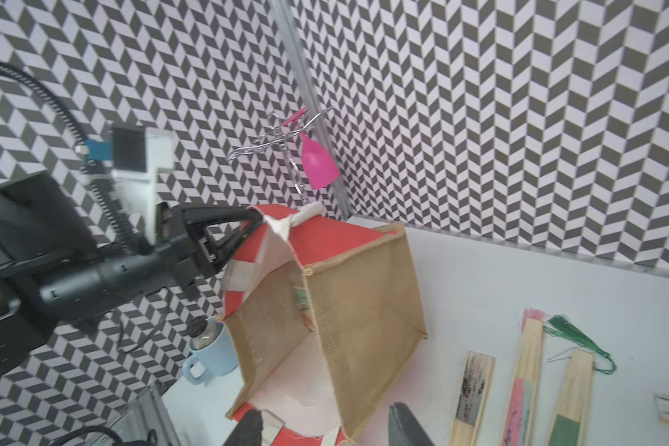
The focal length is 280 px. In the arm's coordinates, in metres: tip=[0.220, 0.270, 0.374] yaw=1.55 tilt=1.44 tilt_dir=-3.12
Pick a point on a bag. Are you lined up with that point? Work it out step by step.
Bag: pixel (352, 263)
Going straight down, the gripper lands: below the picture
Error right in the picture ~ 0.031 m
Error up in the picture ~ 0.200 m
Picture right, in the arm's axes = (cos(yaw), sin(yaw)) = (cos(1.55), sin(1.55)) = (0.021, 1.000)
Picture up, in the arm's axes = (-sin(yaw), cos(yaw)) = (-1.000, 0.021)
Move = error right * picture right + error up * picture up = 0.031 * (0.021, 1.000) + 0.200 * (-1.000, 0.021) = (-0.199, 0.035) m
Target = tip + move = (0.220, 0.270) + (-0.199, 0.035) = (0.021, 0.305) m
Length of the move = sqrt((-0.199)**2 + 0.035**2) = 0.202 m
Lined up (within 0.02 m)? 0.202 >= 0.02, so no
